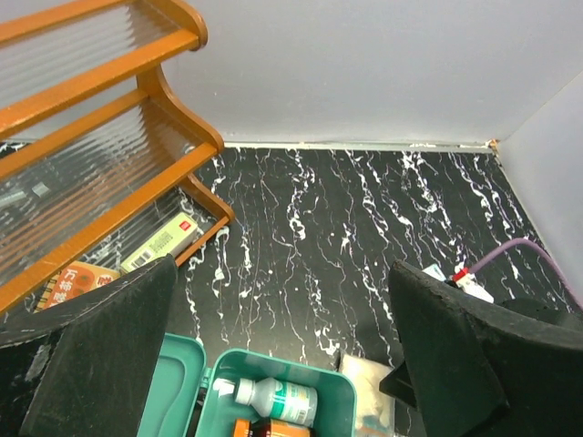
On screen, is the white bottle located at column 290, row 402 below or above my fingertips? The white bottle located at column 290, row 402 appears below the fingertips in the image.
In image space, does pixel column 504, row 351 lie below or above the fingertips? Pixel column 504, row 351 appears below the fingertips in the camera image.
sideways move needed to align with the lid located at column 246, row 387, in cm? About 4.6 centimetres left.
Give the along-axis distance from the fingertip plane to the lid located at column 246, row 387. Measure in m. Close to 0.043 metres.
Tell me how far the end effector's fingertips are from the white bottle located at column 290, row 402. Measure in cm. 34.9 centimetres in a straight line.
